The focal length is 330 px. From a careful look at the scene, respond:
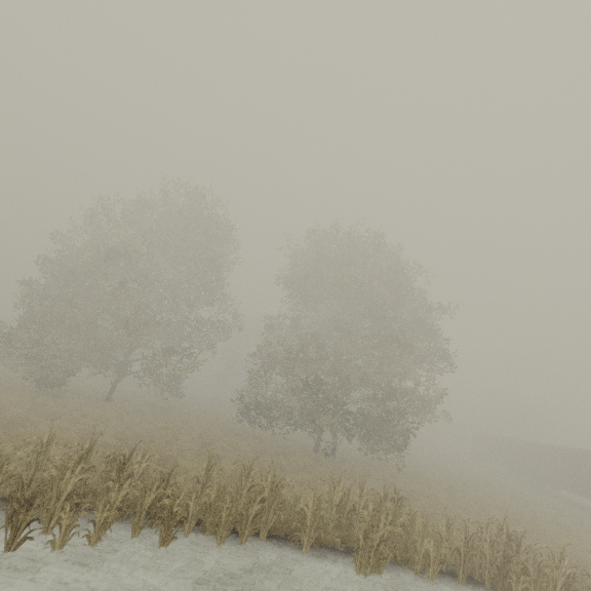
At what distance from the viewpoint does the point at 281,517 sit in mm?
9507

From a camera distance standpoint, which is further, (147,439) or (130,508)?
(147,439)

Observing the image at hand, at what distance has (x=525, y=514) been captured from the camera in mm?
20946

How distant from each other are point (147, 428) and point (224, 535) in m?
13.1

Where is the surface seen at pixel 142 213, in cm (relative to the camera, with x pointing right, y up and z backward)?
(-1129, 595, -2477)

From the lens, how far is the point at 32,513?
22.1 feet

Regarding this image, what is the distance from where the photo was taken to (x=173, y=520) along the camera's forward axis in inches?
317

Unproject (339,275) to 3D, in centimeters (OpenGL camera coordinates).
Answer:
(334, 145, -2483)

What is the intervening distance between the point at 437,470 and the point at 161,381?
28.0m

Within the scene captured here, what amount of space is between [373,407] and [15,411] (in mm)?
18744

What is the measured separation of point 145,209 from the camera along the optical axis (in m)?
25.3

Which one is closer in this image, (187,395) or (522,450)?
(522,450)

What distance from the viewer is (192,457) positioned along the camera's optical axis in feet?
49.2

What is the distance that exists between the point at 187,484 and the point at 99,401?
17.7 metres

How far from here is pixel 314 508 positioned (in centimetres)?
1041

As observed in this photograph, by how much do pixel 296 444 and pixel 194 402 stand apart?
74.6ft

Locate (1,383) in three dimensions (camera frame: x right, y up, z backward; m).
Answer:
(-19.88, -6.01, -22.59)

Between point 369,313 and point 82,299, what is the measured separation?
2135 cm

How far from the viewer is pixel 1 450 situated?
24.1 feet

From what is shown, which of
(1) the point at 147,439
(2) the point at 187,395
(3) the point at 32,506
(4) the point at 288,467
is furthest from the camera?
(2) the point at 187,395

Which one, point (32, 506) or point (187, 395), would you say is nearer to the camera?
point (32, 506)

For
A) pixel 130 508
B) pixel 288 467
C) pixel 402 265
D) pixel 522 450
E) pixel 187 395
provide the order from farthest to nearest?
pixel 187 395
pixel 522 450
pixel 402 265
pixel 288 467
pixel 130 508
